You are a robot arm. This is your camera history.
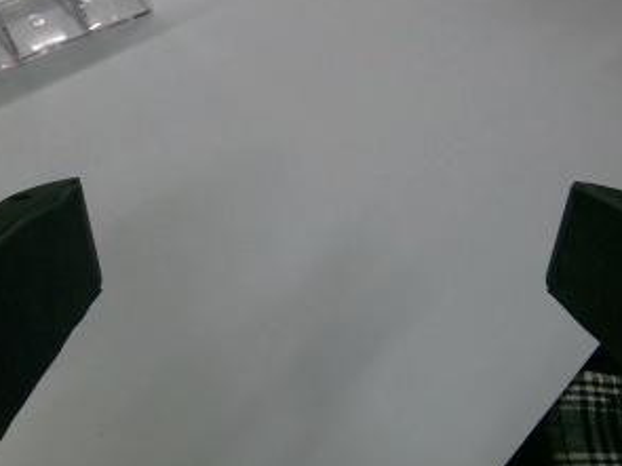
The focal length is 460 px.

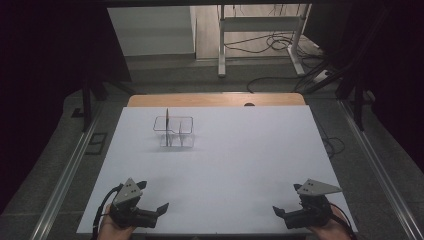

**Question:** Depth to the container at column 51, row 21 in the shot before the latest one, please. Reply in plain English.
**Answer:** Roughly 24 cm from the viewpoint.

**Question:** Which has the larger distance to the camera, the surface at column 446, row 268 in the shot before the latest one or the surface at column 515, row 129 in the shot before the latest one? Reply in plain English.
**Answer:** The surface at column 515, row 129 in the shot before the latest one.

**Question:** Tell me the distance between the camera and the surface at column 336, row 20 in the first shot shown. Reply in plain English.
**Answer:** Approximately 29 cm.

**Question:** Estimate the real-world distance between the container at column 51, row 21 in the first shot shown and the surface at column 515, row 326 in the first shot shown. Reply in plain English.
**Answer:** 28 cm or so.

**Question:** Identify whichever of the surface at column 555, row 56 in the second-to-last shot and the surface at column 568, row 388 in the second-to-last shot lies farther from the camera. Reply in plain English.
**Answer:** The surface at column 555, row 56 in the second-to-last shot, by depth.

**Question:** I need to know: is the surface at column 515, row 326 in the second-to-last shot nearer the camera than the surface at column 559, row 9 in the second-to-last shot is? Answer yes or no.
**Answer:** Yes

